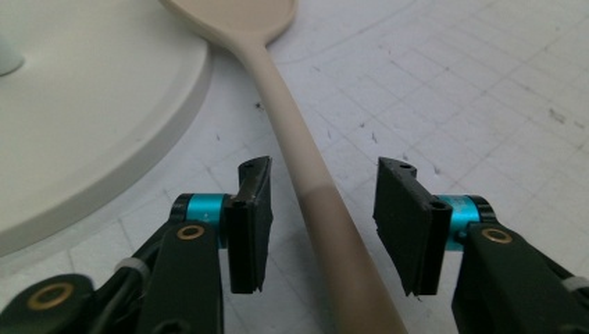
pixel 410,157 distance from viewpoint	5.4 inches
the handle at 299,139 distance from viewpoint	4.2 inches
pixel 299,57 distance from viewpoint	7.1 inches
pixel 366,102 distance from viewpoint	6.2 inches
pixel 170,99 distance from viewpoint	5.7 inches
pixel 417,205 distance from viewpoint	2.8 inches
